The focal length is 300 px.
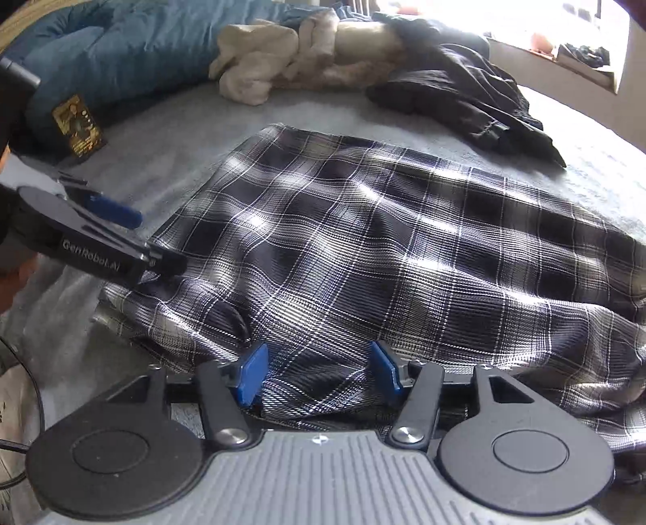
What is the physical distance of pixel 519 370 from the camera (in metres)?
0.125

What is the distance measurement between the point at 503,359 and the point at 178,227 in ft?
0.800

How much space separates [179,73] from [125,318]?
657 mm

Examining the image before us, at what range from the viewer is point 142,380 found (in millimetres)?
73

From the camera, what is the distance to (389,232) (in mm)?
199

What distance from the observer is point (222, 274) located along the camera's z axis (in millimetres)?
186

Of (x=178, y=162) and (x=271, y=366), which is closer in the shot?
(x=271, y=366)

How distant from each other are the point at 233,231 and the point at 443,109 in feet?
1.057

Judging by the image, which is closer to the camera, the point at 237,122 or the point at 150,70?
the point at 237,122

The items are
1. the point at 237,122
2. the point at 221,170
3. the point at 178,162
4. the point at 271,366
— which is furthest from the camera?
the point at 237,122

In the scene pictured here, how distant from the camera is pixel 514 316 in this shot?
0.144 meters

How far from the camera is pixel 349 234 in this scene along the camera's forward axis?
0.658ft

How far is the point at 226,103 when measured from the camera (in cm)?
46.3

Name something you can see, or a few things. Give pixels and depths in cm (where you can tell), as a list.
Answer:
- small black-and-gold card (78,127)
- blue duvet (120,48)
- plaid garment (384,250): 18.7 cm
- window sill (604,78)

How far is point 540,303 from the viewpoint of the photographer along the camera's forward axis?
144 mm

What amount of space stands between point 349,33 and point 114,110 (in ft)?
1.754

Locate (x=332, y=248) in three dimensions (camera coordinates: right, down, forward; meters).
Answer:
(0.007, -0.018, 0.193)

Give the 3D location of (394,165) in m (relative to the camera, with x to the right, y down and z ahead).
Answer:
(0.064, -0.097, 0.245)
